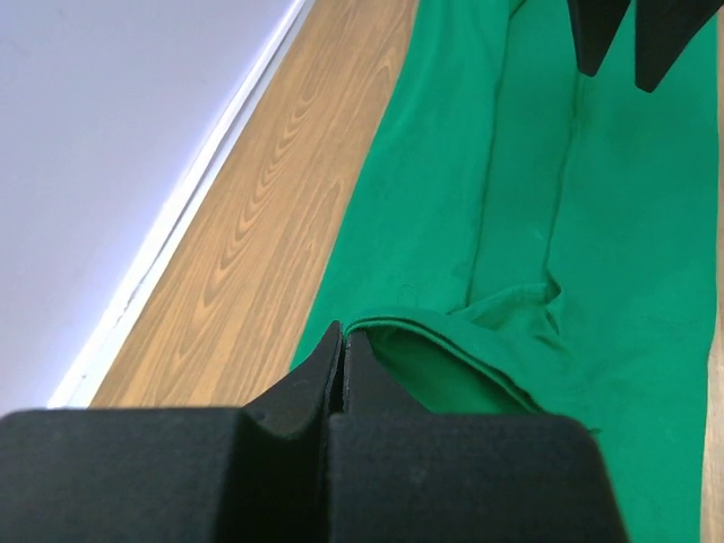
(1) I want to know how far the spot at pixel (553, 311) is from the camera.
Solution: around 11.2 inches
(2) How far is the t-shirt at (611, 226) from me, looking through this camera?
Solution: around 11.8 inches
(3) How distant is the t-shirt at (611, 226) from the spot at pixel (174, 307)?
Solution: around 13.7 inches
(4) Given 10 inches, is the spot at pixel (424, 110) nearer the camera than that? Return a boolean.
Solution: false
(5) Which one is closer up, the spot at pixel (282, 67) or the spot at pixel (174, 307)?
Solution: the spot at pixel (174, 307)
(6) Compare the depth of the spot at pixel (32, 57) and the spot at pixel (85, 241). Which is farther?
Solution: the spot at pixel (85, 241)
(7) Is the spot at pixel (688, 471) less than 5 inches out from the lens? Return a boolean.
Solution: false
